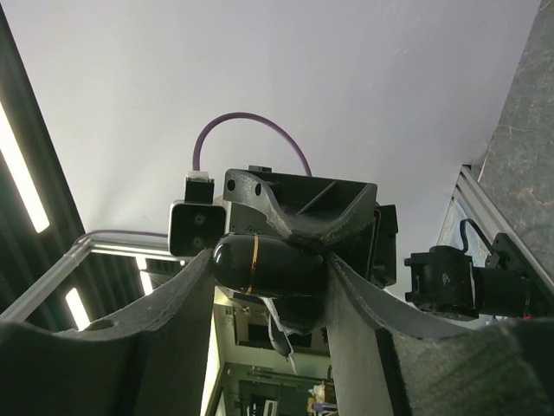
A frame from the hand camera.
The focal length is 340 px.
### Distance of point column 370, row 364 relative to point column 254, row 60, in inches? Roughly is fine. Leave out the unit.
25

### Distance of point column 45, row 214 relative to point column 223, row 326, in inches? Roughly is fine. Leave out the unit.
95

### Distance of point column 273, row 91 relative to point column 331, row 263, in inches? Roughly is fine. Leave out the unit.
23

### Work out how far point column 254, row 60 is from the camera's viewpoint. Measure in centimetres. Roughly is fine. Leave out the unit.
63

